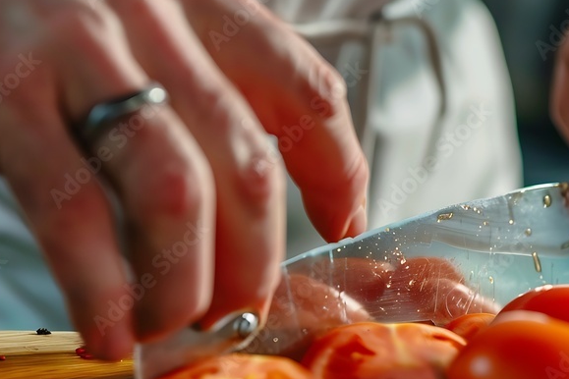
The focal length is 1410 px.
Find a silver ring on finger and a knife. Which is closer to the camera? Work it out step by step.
Silver ring on finger: pixel (119, 111), depth ≈ 35.0 cm
Knife: pixel (473, 255), depth ≈ 51.7 cm
Compare the depths: 35.0 < 51.7
Closer to the camera: silver ring on finger
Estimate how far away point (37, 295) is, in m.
0.593
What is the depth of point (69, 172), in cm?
35.0
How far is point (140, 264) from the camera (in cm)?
36.2
